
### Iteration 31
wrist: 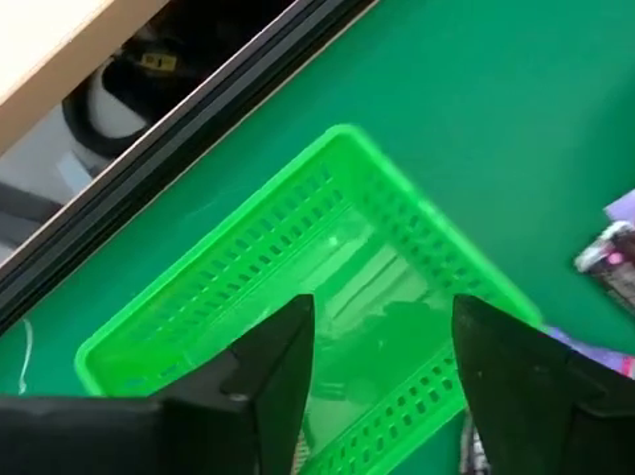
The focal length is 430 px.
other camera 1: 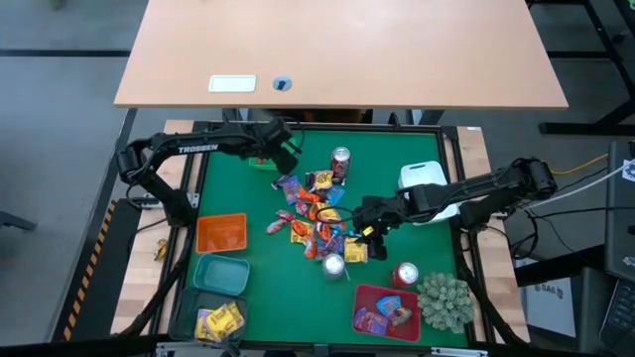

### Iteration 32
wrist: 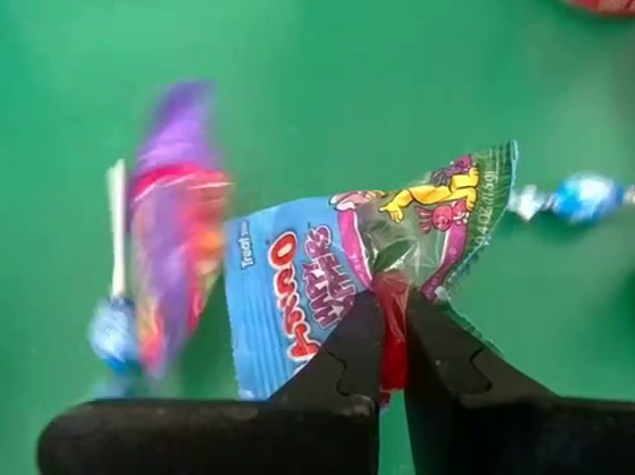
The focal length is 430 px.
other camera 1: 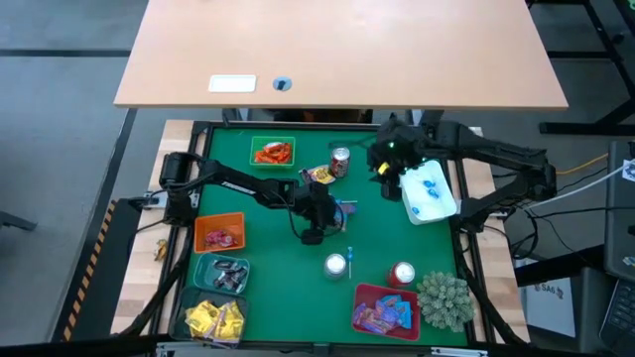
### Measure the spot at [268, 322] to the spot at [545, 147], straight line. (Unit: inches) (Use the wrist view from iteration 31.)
7.4 inches

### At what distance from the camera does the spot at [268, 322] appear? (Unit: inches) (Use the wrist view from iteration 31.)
3.4 inches

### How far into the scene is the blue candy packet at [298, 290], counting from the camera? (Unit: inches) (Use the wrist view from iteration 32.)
4.4 inches

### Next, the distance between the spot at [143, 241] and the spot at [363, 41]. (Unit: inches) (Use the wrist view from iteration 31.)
6.7 inches

